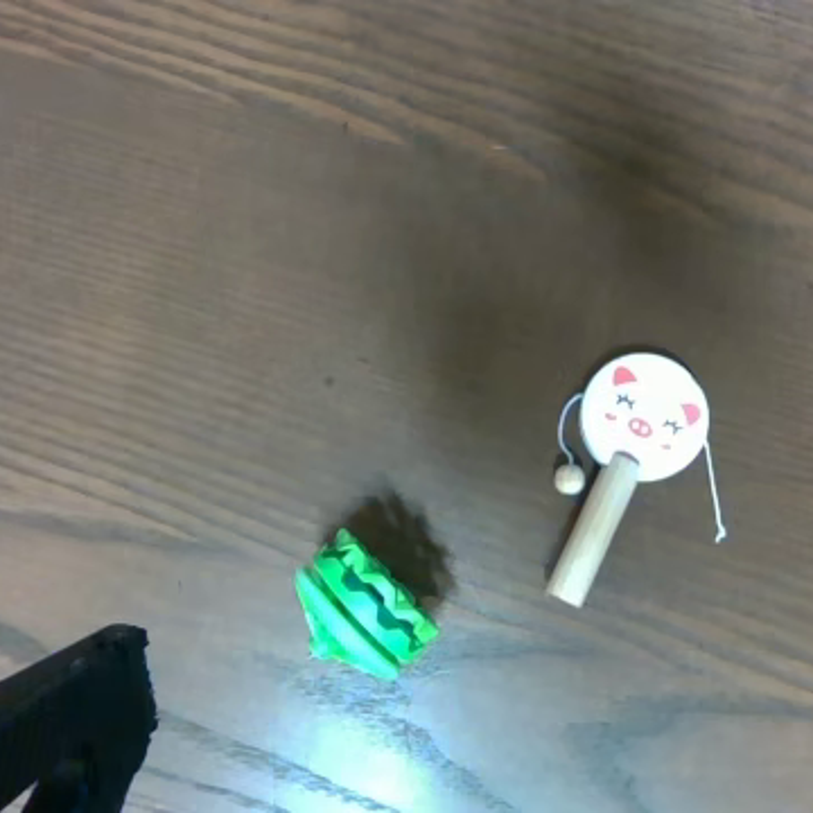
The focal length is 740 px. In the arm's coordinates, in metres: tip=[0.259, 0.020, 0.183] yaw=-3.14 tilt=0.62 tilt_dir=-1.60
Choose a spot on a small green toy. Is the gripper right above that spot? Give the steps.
Small green toy: at (373, 631)
Spot straight below the gripper: (475, 575)
Gap right in the picture ≈ -0.034 m
Gap up in the picture ≈ -0.015 m
Picture right, in the arm's axes = (cos(yaw), sin(yaw)) = (cos(-3.14), sin(-3.14)) = (-1.000, -0.002)
Picture up, in the arm's axes = (-sin(yaw), cos(yaw)) = (0.002, -1.000)
Move = gap right × picture right + gap up × picture up = -0.034 × (-1.000, -0.002) + (-0.015) × (0.002, -1.000) = (0.034, 0.015) m
Target = tip + move = (0.259, 0.020) + (0.034, 0.015) = (0.293, 0.035) m
Distance to move = √(0.034² + 0.015²) = 0.037 m
Lined up (within 0.02 m)? 0.037 ≥ 0.02, so no
